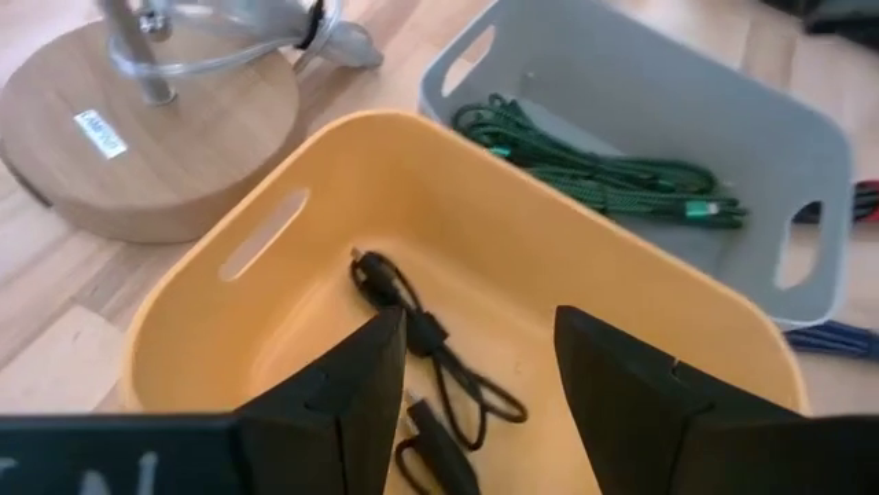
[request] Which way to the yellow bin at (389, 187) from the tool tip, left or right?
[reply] Left, as far as I can tell.
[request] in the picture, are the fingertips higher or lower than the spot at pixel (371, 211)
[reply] In the picture, the fingertips appear lower than the spot at pixel (371, 211).
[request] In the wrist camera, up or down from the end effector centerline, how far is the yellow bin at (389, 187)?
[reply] I'd say 12mm up.
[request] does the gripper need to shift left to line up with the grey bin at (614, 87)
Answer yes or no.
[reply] no
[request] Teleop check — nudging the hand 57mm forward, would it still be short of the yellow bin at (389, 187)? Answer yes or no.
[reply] yes
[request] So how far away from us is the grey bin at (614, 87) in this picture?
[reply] Roughly 273mm.
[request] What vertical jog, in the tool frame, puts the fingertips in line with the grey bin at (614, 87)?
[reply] I'd say 57mm up.
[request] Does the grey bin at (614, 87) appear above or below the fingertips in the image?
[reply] In the image, the grey bin at (614, 87) is above the fingertips.
